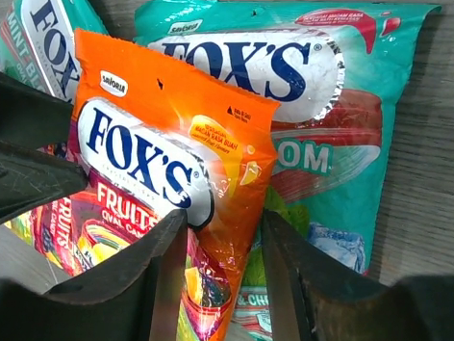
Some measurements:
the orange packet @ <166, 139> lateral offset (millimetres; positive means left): 22
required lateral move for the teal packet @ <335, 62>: right
